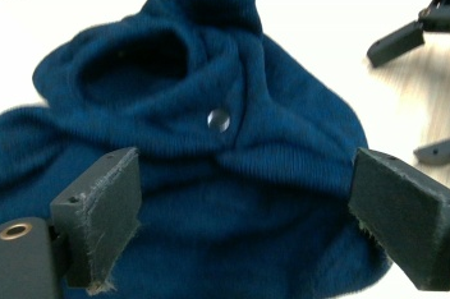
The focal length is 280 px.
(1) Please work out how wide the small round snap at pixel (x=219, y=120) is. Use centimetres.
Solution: 1.1 centimetres
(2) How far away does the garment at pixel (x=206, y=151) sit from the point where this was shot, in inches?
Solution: 5.4 inches
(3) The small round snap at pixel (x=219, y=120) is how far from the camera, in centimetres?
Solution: 14.3 centimetres
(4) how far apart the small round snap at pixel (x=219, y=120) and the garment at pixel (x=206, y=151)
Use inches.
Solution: 0.7 inches
